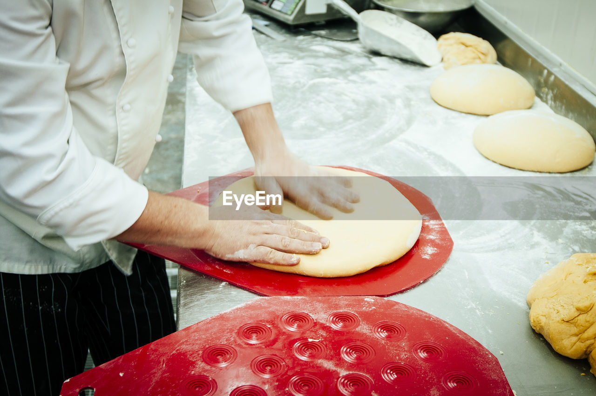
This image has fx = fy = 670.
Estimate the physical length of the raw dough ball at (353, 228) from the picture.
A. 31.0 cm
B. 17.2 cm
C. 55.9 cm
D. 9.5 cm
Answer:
A
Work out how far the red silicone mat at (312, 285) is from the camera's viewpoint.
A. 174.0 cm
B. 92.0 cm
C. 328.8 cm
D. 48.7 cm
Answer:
B
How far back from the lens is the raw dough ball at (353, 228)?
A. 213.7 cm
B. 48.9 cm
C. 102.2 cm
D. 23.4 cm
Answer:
C
